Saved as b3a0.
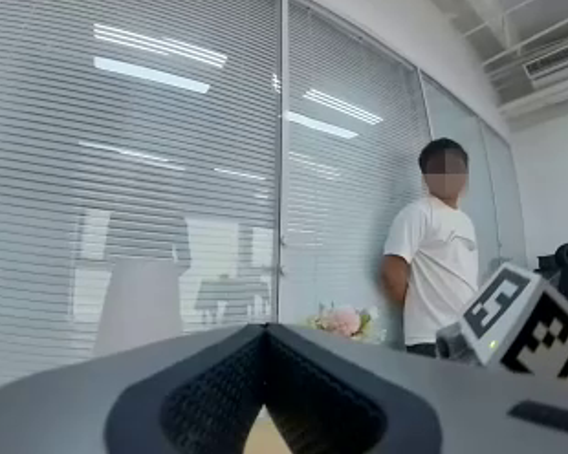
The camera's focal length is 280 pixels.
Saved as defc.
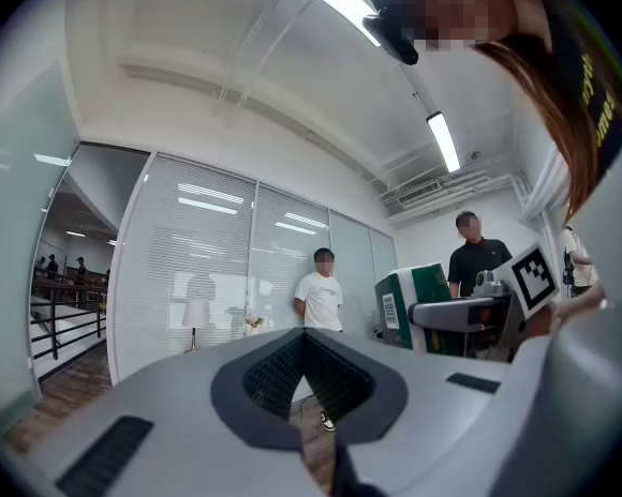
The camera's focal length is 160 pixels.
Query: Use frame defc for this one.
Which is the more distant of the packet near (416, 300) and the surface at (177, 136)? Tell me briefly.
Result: The surface at (177, 136), I'd say.
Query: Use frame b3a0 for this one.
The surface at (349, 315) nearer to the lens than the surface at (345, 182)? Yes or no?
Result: Yes.
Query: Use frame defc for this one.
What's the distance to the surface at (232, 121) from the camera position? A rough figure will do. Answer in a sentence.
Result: The surface at (232, 121) sits about 1.57 metres away.
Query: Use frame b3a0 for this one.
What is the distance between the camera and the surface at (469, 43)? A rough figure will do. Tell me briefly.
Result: Approximately 2.52 metres.
